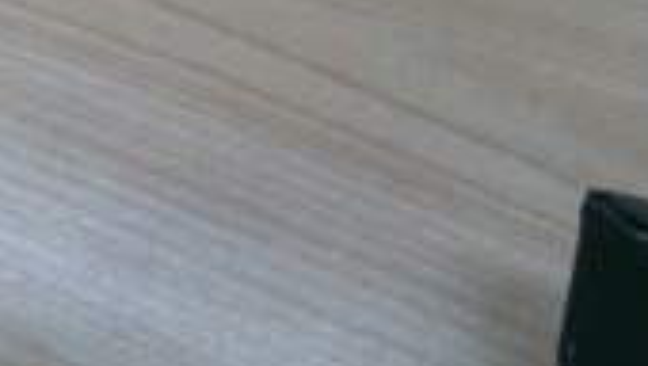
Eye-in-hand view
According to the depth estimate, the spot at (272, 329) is 4.7 in from the camera.
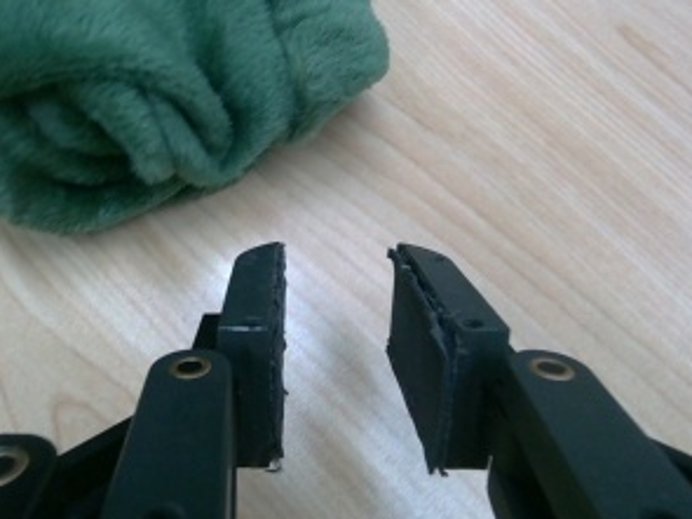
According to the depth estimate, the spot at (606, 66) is 7.4 in from the camera.
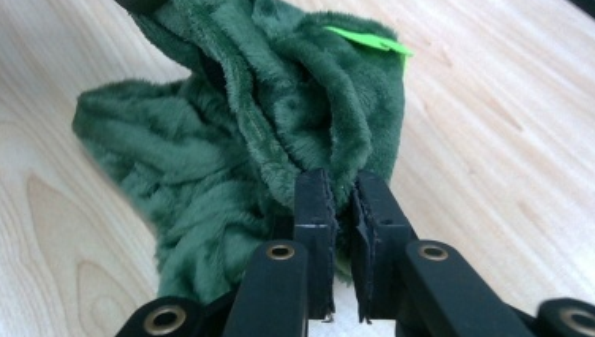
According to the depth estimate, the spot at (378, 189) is 3.6 in from the camera.
